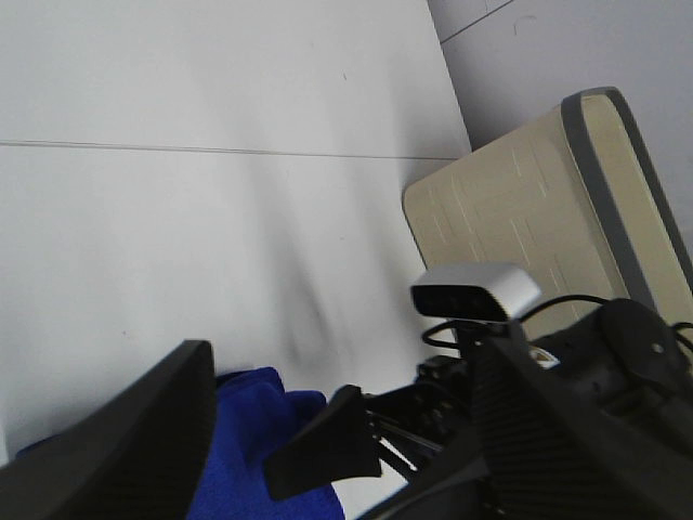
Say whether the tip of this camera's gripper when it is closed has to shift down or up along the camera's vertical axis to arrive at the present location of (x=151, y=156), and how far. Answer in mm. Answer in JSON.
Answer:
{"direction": "up", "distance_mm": 89}

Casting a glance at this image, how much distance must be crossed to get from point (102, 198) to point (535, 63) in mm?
610

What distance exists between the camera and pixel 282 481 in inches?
10.92

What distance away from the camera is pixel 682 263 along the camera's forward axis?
0.619 m

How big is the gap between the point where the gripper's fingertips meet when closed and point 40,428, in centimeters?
24.3

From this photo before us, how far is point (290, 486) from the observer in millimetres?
278

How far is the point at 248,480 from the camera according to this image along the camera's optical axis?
12.53 inches

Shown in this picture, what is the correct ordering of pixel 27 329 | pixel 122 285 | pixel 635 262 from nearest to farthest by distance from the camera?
1. pixel 27 329
2. pixel 122 285
3. pixel 635 262

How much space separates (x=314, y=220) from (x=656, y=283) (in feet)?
1.321

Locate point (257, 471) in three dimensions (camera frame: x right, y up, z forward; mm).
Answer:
(-53, -142, 326)

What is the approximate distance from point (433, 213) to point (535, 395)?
0.497 meters

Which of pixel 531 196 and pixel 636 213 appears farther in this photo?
pixel 636 213

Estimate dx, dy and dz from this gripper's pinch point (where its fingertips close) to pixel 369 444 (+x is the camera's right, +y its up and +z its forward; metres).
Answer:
(0.013, -0.078, 0.162)

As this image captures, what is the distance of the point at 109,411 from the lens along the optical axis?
86 mm

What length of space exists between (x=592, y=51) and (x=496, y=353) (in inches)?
27.72

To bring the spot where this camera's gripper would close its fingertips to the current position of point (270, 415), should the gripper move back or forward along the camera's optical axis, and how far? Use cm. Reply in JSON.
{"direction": "forward", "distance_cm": 22.6}

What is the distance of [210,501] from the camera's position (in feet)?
0.960

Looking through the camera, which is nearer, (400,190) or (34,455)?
(34,455)

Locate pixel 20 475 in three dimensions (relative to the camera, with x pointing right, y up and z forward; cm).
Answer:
(-4.1, -3.0, 6.8)

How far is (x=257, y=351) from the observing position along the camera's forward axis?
0.406 metres

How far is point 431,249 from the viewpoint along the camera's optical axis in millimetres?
592

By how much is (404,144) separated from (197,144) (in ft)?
1.000

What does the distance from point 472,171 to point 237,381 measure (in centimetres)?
32.1

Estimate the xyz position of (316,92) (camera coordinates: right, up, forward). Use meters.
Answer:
(-0.029, 0.149, 0.554)

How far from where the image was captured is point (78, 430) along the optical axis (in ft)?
0.264

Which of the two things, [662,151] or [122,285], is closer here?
[122,285]

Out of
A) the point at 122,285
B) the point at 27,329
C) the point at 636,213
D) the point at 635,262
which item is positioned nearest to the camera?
the point at 27,329
